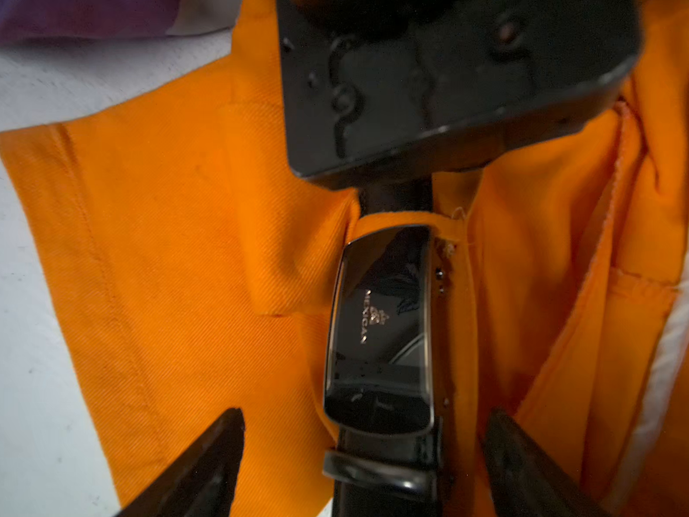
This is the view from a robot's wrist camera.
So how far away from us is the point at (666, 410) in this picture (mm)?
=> Looks like 103 millimeters.
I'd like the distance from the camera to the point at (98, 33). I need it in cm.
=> The depth is 13.4 centimeters.
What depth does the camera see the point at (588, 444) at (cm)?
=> The camera is 11.7 centimeters from the point at (588, 444).
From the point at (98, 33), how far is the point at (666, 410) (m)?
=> Straight line: 0.273 meters.
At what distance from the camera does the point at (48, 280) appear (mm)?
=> The depth is 152 millimeters.
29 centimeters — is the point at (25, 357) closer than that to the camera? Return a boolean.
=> True
